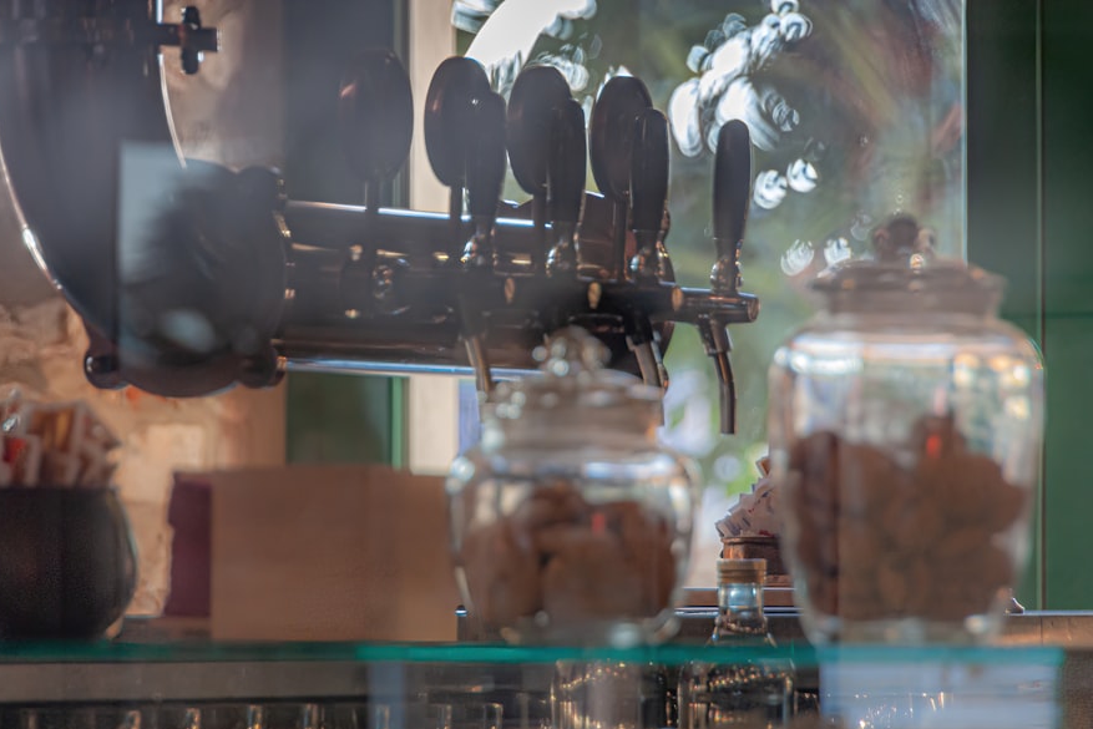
- dist the beer tap handle seen at x=728, y=256 to the glass bottle seen at x=747, y=673: 0.43 m
- nearest to cam (the glass jar lid seen at x=909, y=277|the beer tap handle seen at x=728, y=256): the glass jar lid
- farther from lens, the glass cookie jar seen at x=904, y=449 or the glass bottle seen at x=747, y=673: the glass bottle
- the spot at x=120, y=101 camera distance: 1.82 m
- more remote of the spot at x=982, y=350 and the spot at x=74, y=511: the spot at x=74, y=511
